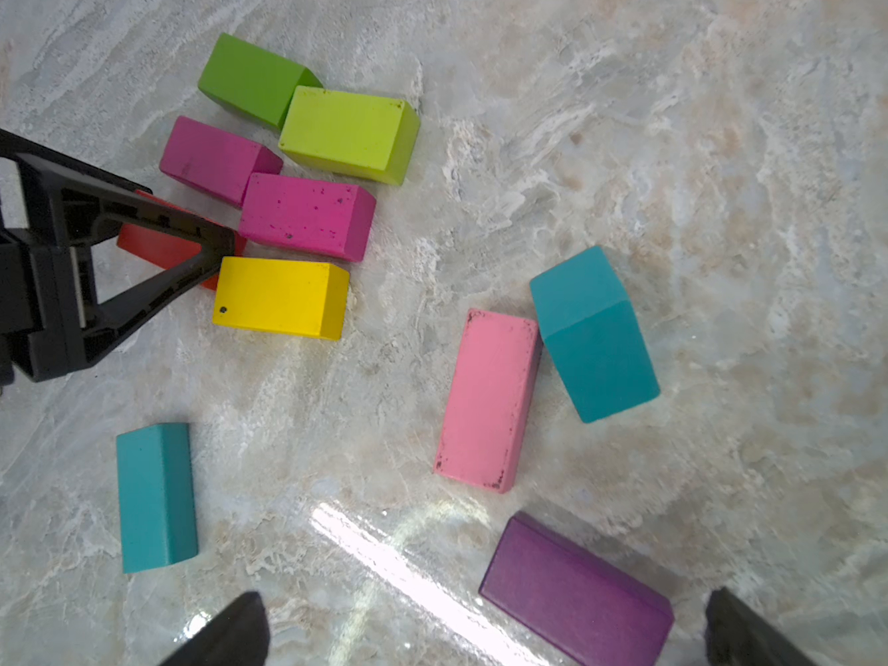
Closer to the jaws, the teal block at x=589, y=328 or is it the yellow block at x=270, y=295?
The teal block.
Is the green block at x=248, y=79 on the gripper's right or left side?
Left.
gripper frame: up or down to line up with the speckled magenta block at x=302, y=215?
Up.
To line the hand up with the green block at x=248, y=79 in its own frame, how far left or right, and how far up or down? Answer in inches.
4.8 inches left, 4.1 inches up.
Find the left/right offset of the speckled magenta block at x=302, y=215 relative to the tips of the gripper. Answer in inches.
3.4 inches left.
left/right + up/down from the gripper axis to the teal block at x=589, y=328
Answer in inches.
1.2 inches right, 1.2 inches up.
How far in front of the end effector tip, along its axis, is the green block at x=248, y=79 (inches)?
Roughly 7.4 inches.
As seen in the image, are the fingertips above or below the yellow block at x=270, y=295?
Below.
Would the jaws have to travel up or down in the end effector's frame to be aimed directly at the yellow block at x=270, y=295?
Up.
